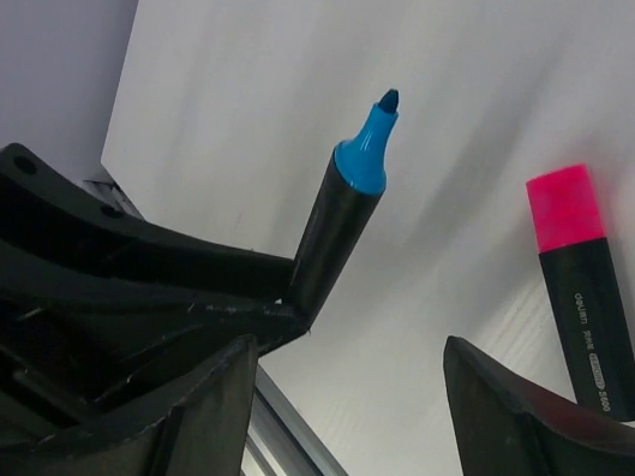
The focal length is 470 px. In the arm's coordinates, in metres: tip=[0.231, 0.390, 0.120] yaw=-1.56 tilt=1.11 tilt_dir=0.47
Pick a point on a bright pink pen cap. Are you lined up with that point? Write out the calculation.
Bright pink pen cap: at (562, 197)
Going straight down, the gripper lands at: (499, 334)
Gap right in the picture ≈ 0.038 m
Gap up in the picture ≈ 0.058 m
Picture right, in the arm's axes = (cos(yaw), sin(yaw)) = (cos(-1.56), sin(-1.56)) = (0.011, -1.000)
Picture up, in the arm's axes = (-sin(yaw), cos(yaw)) = (1.000, 0.011)
Move = gap right · picture right + gap up · picture up = 0.038 · (0.011, -1.000) + 0.058 · (1.000, 0.011) = (0.058, -0.037) m
New position = tip + move = (0.231, 0.390) + (0.058, -0.037) = (0.289, 0.353) m
Length of the move = √(0.058² + (-0.037)²) = 0.069 m
Lined up (within 0.02 m)? 0.069 ≥ 0.02, so no
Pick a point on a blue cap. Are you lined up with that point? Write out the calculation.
Blue cap: at (359, 155)
Going straight down, the gripper lands at: (499, 334)
Gap right in the picture ≈ 0.011 m (measured parallel to the ground, though from here the point appears left of the landing spot)
Gap up in the picture ≈ 0.058 m
Picture right, in the arm's axes = (cos(yaw), sin(yaw)) = (cos(-1.56), sin(-1.56)) = (0.011, -1.000)
Picture up, in the arm's axes = (-sin(yaw), cos(yaw)) = (1.000, 0.011)
Move = gap right · picture right + gap up · picture up = 0.011 · (0.011, -1.000) + 0.058 · (1.000, 0.011) = (0.058, -0.010) m
New position = tip + move = (0.231, 0.390) + (0.058, -0.010) = (0.289, 0.380) m
Length of the move = √(0.058² + (-0.010)²) = 0.059 m
Lined up (within 0.02 m)? 0.059 ≥ 0.02, so no
